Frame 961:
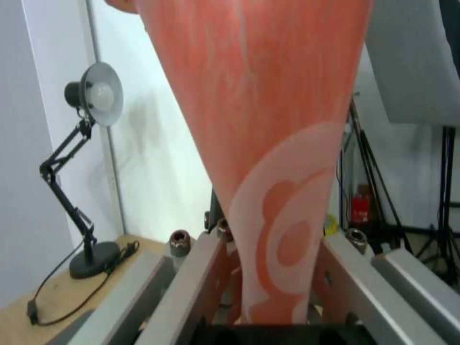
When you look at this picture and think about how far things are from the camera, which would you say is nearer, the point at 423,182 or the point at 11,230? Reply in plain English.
The point at 11,230 is closer.
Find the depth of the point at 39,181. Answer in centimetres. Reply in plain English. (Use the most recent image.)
Maybe 101.0 cm.
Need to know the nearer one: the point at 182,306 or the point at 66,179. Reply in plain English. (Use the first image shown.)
I'd say the point at 182,306.
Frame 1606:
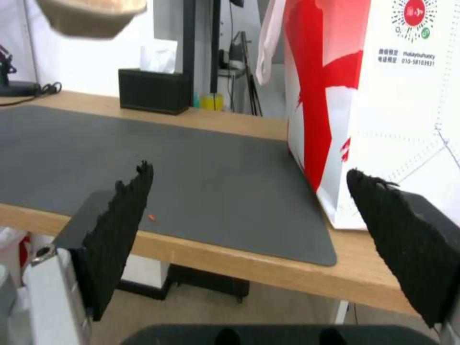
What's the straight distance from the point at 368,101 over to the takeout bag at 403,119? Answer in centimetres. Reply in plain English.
Around 4.3 cm.
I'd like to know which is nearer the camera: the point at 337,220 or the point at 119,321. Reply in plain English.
Looks like the point at 337,220.
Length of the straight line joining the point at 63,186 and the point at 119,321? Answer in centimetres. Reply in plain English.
103.1 cm or so.
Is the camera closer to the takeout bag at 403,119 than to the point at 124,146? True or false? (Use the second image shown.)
True
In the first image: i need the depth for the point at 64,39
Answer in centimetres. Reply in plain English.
It's 85.9 cm away.
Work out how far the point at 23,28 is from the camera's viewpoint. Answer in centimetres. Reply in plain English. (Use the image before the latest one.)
It's 95.9 cm away.
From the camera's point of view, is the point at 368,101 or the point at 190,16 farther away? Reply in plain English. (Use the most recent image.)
The point at 190,16 is more distant.
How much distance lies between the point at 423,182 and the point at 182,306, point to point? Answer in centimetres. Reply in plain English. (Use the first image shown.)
About 281.3 cm apart.
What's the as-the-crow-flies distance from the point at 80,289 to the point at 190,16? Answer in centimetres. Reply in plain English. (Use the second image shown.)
Estimated: 102.0 cm.
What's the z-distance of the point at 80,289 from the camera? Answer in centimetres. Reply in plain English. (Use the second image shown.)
I'd estimate 7.6 cm.
